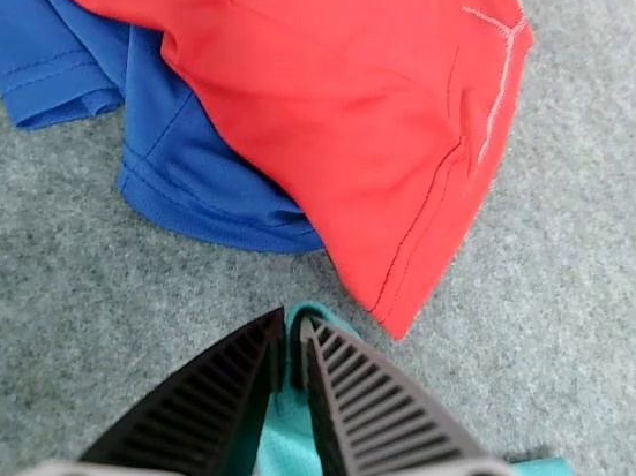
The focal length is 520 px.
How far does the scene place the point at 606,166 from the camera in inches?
12.75

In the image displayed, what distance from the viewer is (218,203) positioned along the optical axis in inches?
7.24

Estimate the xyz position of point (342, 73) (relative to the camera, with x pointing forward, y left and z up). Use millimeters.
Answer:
(187, -9, 59)

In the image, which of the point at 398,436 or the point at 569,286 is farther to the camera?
the point at 569,286

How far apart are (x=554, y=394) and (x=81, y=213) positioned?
232 mm

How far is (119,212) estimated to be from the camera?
0.18 metres

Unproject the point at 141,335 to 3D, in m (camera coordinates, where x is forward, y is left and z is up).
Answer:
(0.177, 0.060, -0.034)

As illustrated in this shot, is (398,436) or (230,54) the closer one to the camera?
(398,436)

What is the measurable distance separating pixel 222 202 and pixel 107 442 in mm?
111

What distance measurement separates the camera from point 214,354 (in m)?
0.11

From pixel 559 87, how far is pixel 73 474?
331mm

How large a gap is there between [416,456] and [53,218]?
14.2cm

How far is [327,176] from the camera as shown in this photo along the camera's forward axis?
18.3 centimetres

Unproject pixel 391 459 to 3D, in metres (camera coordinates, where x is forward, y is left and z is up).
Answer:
(0.082, -0.012, -0.035)

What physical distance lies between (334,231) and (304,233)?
0.02 meters

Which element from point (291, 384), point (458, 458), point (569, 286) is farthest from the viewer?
point (569, 286)

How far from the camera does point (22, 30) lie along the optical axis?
0.528 feet

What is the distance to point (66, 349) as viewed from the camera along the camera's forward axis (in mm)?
164

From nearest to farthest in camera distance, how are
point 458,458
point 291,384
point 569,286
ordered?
point 458,458 < point 291,384 < point 569,286

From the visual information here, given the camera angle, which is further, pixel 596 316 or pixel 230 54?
pixel 596 316

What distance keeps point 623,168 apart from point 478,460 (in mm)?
312

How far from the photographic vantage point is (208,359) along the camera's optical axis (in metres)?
0.11

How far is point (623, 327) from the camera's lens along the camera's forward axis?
0.962 ft
